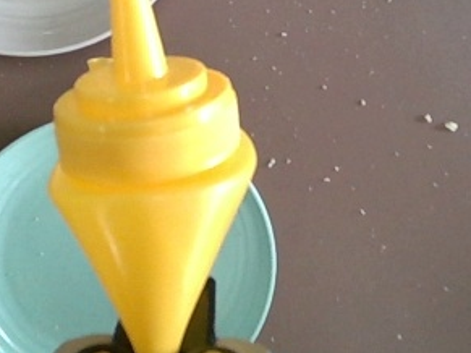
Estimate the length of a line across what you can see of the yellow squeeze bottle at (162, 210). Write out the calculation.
Physical span ≈ 3.8 cm
Opposite edges: (50, 181), (228, 228)
Span in the image = √((228 - 50)² + (228 - 181)²) = 184 px
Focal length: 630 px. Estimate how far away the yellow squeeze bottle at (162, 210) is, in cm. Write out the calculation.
Depth = focal length · physical span / span in the image = 630 · 3.8 / 184 = 13.0 cm
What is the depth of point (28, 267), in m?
0.386
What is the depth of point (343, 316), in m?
0.425
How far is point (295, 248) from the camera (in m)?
0.413
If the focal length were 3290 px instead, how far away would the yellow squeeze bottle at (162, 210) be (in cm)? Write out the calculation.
Depth = focal length · physical span / span in the image = 3290 · 3.8 / 184 = 67.9 cm
